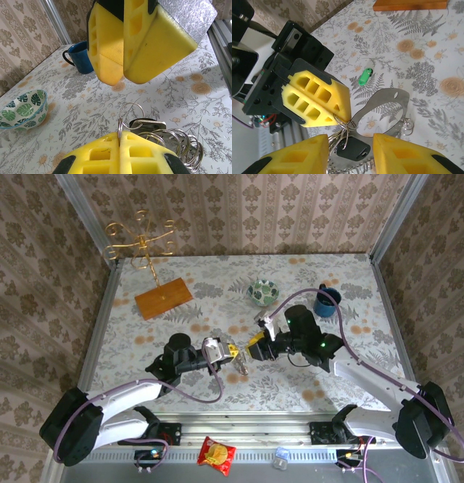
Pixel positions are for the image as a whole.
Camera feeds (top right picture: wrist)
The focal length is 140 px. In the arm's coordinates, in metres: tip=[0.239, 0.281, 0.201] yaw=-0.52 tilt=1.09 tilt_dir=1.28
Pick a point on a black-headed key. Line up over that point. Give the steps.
Black-headed key: pixel (355, 149)
Where the gripper would land: (394, 165)
Offset right in the image ≈ -0.020 m
Offset up in the image ≈ 0.006 m
Image right, in the arm's axes = (cos(yaw), sin(yaw)) = (cos(-0.52), sin(-0.52)) = (0.868, -0.497)
Image up, in the arm's axes = (-sin(yaw), cos(yaw)) = (0.497, 0.868)
Move = offset right * image right + offset up * image up = -0.020 * (0.868, -0.497) + 0.006 * (0.497, 0.868) = (-0.014, 0.015) m
New position = tip + move = (0.239, 0.281) + (-0.014, 0.015) = (0.225, 0.296) m
Length of the move = sqrt((-0.014)^2 + 0.015^2) = 0.021 m
Lined up already (within 0.02 m)? 0.021 >= 0.02, so no
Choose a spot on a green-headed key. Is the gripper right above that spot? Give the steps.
Green-headed key: pixel (365, 76)
Where the gripper would land: (394, 165)
Offset right in the image ≈ -0.032 m
Offset up in the image ≈ 0.193 m
Image right, in the arm's axes = (cos(yaw), sin(yaw)) = (cos(-0.52), sin(-0.52)) = (0.868, -0.497)
Image up, in the arm's axes = (-sin(yaw), cos(yaw)) = (0.497, 0.868)
Move = offset right * image right + offset up * image up = -0.032 * (0.868, -0.497) + 0.193 * (0.497, 0.868) = (0.068, 0.183) m
New position = tip + move = (0.239, 0.281) + (0.068, 0.183) = (0.307, 0.464) m
Length of the move = sqrt(0.068^2 + 0.183^2) = 0.195 m
Lined up (within 0.02 m)? 0.195 >= 0.02, so no
